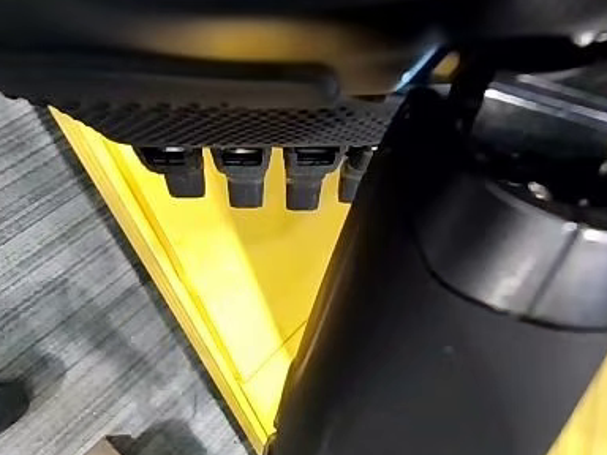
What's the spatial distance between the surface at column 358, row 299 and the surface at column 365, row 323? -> 0.003 meters
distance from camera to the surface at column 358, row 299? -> 0.067 meters
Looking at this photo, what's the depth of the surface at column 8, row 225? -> 0.579 meters
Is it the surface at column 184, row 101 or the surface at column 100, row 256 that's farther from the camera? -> the surface at column 100, row 256
